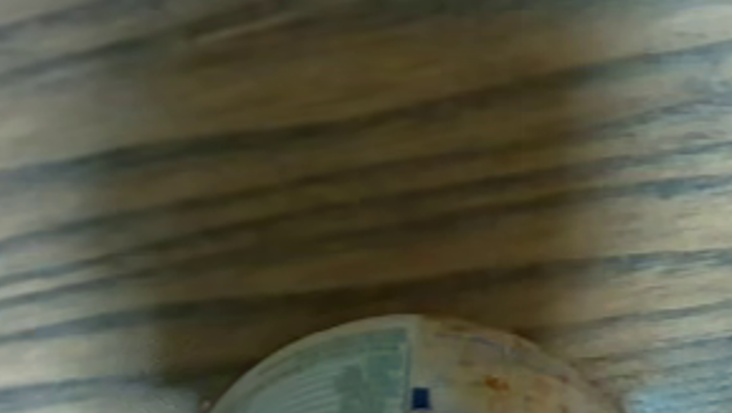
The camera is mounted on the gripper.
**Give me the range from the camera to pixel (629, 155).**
around 10.3 cm

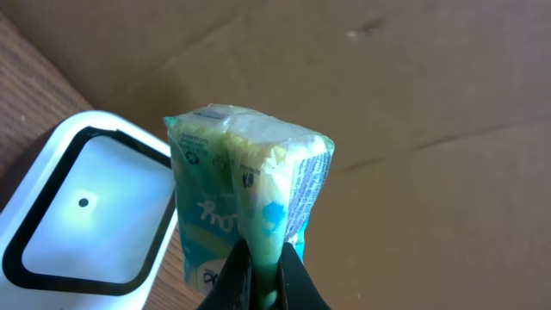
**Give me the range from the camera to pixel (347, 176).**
around 23.4 cm

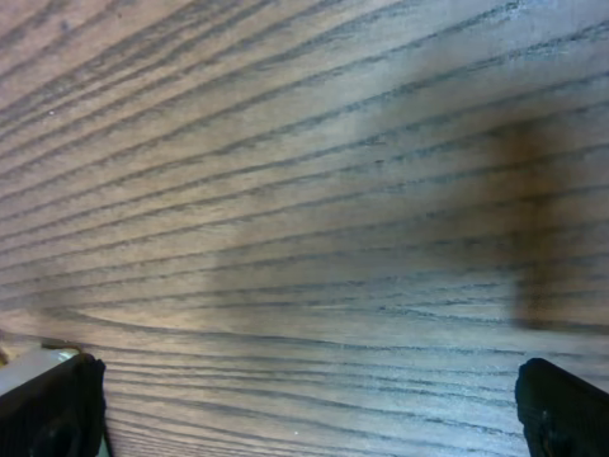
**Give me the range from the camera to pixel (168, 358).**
around 15.9 cm

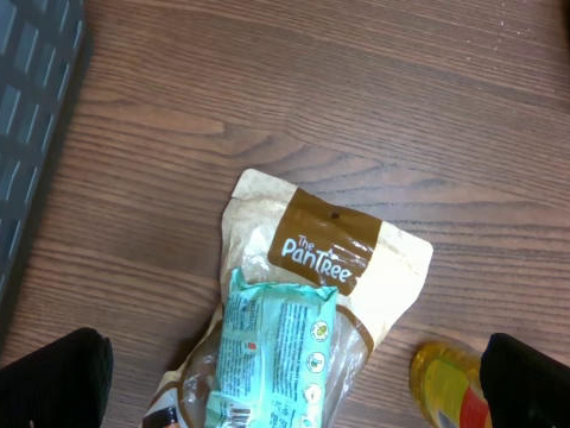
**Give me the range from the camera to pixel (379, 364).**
around 30.4 cm

